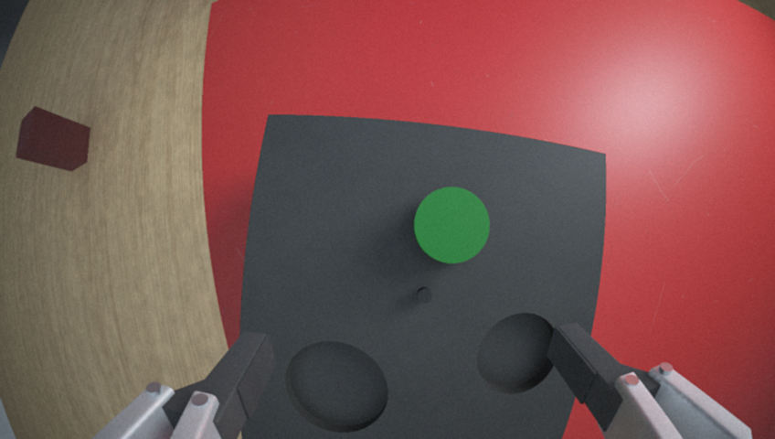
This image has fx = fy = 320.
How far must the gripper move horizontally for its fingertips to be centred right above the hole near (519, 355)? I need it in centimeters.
5.1
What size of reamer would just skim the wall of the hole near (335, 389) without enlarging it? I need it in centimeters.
5.0
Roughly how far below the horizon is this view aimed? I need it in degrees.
84
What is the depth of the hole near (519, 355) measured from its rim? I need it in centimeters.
0.9
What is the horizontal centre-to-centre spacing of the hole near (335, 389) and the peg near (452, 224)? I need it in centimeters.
9.1
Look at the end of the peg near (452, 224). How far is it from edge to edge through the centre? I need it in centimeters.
2.9
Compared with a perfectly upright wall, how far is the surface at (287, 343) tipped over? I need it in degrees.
90
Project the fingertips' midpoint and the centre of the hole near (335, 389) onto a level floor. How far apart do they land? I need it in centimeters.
5.0
